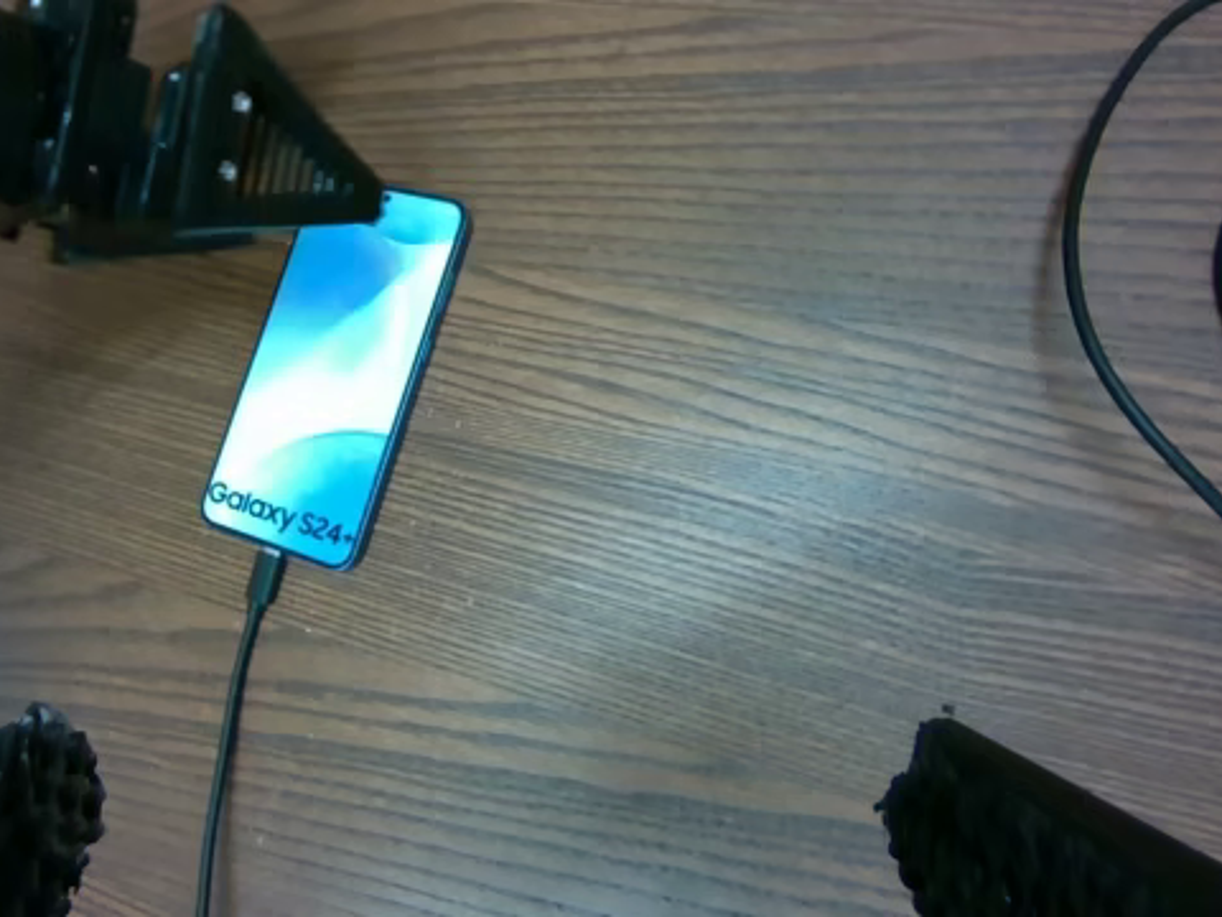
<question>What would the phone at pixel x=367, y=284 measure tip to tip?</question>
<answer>approximately 156 mm</answer>
